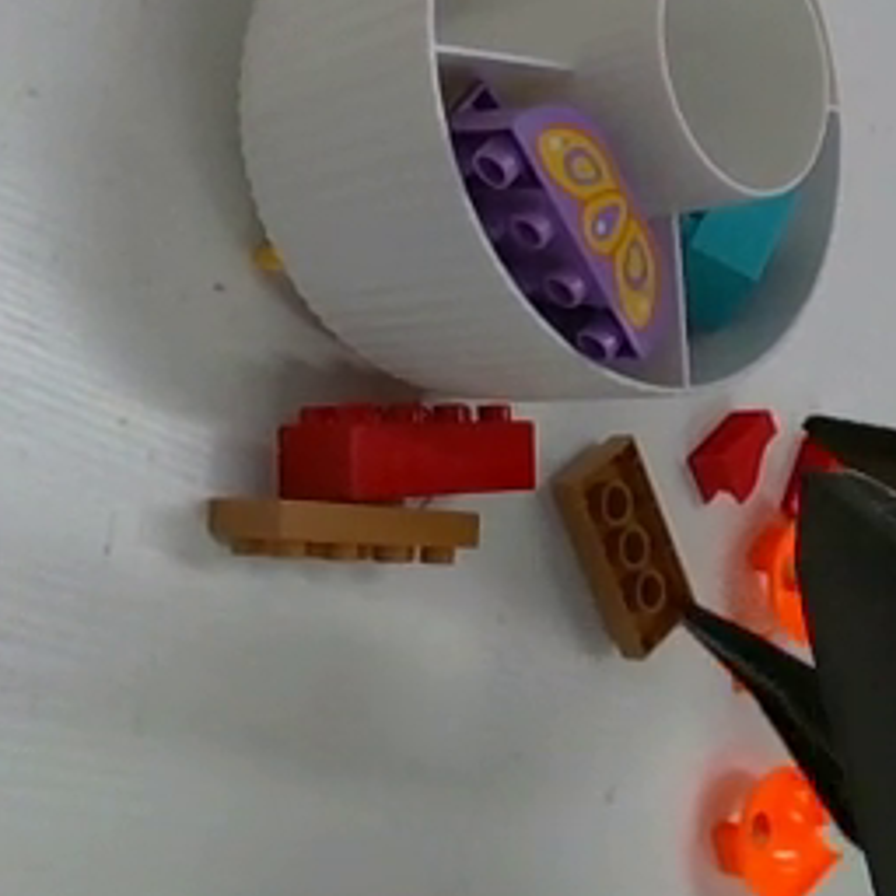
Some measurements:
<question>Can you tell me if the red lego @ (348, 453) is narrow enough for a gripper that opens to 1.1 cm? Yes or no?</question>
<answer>no</answer>
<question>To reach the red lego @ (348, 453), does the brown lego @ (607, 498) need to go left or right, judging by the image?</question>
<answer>left</answer>
